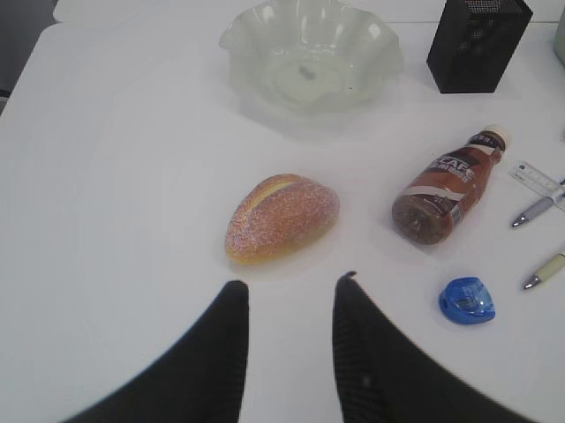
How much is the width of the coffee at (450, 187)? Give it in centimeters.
5 centimeters
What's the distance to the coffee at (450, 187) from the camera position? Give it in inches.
15 inches
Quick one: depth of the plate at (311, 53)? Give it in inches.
23 inches
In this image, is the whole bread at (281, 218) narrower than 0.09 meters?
Yep
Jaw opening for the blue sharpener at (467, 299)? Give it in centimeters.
4 centimeters
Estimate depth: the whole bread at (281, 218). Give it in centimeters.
36 centimeters
